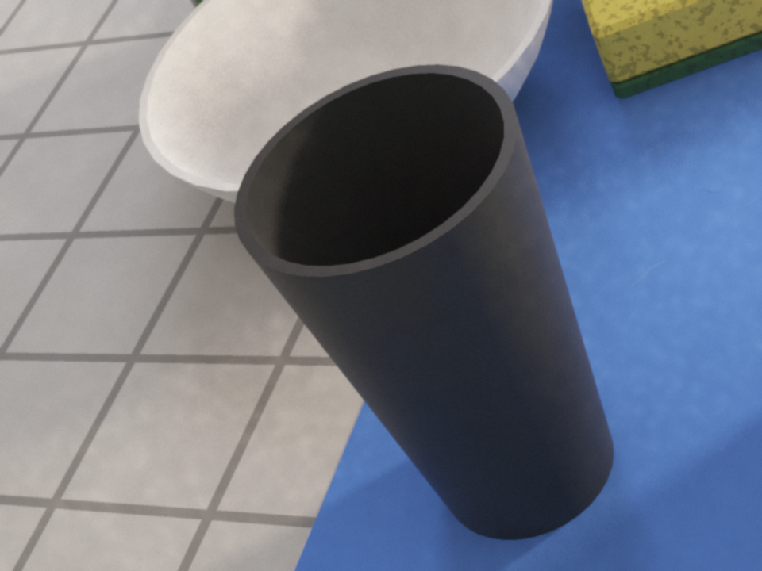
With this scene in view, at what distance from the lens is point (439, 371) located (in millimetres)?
354

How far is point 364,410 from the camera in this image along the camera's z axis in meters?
0.460

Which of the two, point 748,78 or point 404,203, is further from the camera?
point 748,78

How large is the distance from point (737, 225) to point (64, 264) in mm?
241

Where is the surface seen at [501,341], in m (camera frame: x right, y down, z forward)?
(0.026, 0.012, 0.354)

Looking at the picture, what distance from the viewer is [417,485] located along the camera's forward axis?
432 millimetres

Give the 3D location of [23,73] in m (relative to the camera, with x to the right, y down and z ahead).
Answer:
(-0.151, -0.090, 0.677)

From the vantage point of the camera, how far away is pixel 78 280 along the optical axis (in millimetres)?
558

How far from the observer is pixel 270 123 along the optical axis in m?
0.567

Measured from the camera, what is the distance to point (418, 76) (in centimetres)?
37.1

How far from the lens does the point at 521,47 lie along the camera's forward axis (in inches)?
18.93

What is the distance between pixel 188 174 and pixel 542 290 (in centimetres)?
17.6

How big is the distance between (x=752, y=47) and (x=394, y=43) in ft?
0.440

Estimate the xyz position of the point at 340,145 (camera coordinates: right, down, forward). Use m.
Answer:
(-0.010, -0.033, 0.382)

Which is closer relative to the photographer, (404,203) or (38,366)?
(404,203)

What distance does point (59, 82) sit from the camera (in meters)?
0.660

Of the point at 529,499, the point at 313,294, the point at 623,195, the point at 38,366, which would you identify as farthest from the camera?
the point at 38,366

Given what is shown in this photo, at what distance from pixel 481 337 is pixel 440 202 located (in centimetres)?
5.5

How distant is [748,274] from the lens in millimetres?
440

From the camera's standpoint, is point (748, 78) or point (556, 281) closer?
point (556, 281)

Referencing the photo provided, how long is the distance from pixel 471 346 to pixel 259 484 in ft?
0.413

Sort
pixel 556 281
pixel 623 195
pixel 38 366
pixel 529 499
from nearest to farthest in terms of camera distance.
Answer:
1. pixel 556 281
2. pixel 529 499
3. pixel 623 195
4. pixel 38 366

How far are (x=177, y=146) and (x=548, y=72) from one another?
12.6 centimetres
